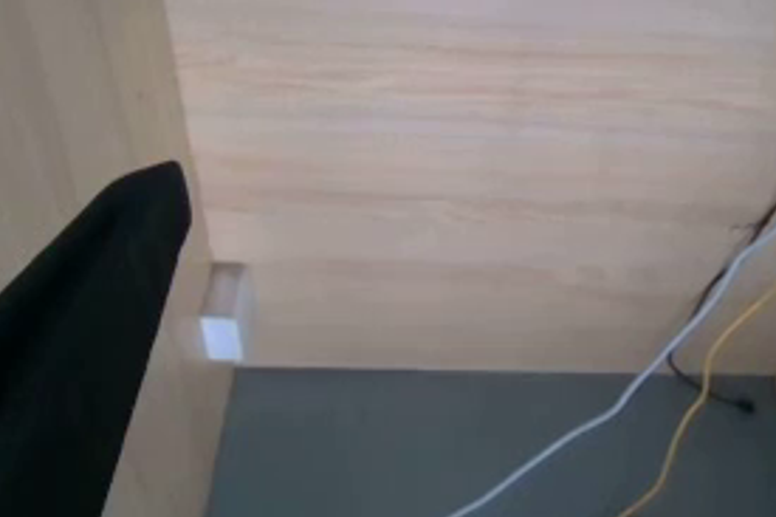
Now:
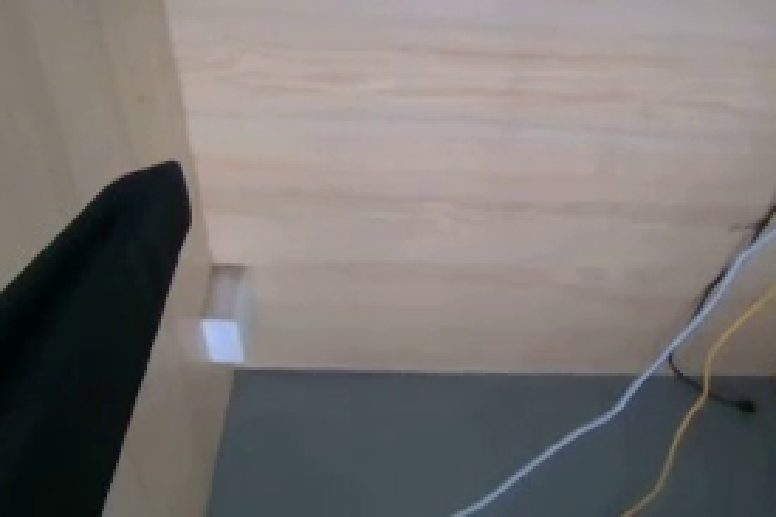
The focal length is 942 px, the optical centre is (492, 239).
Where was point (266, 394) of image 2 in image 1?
[266, 391]
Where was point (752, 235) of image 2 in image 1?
[752, 235]
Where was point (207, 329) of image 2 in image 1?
[205, 327]
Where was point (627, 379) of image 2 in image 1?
[627, 378]
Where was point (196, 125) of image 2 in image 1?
[195, 123]
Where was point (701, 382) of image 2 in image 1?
[700, 381]
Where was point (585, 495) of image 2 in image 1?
[584, 494]
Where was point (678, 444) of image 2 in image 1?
[677, 444]
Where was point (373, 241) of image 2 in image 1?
[373, 239]
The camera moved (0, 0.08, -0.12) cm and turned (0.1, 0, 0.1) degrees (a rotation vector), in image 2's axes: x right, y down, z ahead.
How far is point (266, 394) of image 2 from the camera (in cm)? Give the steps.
In image 1: (266, 391)
Lens distortion: small
Corrected for the turn = (266, 391) rotated by (-0.1, 0, -0.1) degrees = (266, 393)
Parallax in y = 393 - 394 = -1 px, too small to triangulate
Estimated depth ≈ 117.7 cm
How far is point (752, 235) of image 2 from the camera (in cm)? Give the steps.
In image 1: (752, 235)
Lens distortion: small
Corrected for the turn = (752, 235) rotated by (-0.1, 0, -0.1) degrees = (752, 236)
Parallax in y = 236 - 235 = 1 px, too small to triangulate
Estimated depth ≈ 106.3 cm
